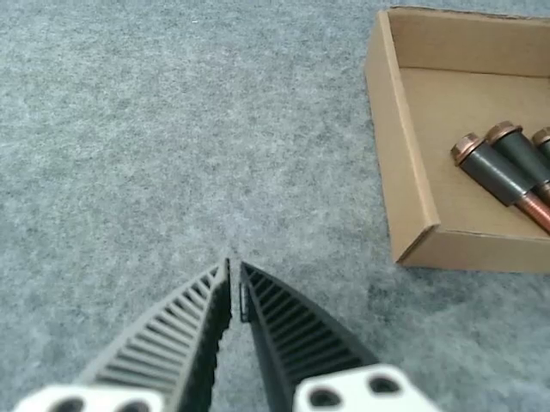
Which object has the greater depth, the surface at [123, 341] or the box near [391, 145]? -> the box near [391, 145]
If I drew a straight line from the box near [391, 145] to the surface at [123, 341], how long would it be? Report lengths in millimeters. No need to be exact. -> 162 mm
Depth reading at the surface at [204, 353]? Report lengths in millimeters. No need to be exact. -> 94 mm
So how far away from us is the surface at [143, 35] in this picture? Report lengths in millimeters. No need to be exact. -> 263 mm
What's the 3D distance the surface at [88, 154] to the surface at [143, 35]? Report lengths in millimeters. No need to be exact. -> 101 mm
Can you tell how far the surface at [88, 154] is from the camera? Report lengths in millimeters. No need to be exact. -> 214 mm
